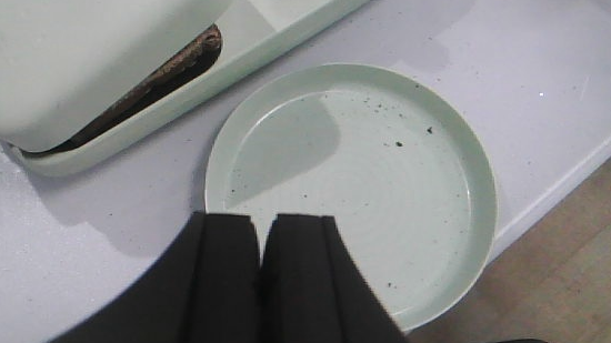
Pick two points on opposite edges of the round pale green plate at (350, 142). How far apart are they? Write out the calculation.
Actual size: about 18.2 cm
Edges: (242, 103), (488, 253)
Size in the image = sqrt((488 - 242)^2 + (253 - 103)^2) = 288 px
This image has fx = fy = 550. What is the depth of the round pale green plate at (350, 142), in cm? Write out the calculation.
Depth = focal length * actual size / size in the image = 550 * 18.2 / 288 = 34.8 cm
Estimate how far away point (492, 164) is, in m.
0.374
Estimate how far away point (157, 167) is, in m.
0.384
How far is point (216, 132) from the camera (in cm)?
39.4
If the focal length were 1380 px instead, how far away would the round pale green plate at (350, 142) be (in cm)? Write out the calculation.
Depth = focal length * actual size / size in the image = 1380 * 18.2 / 288 = 87.2 cm
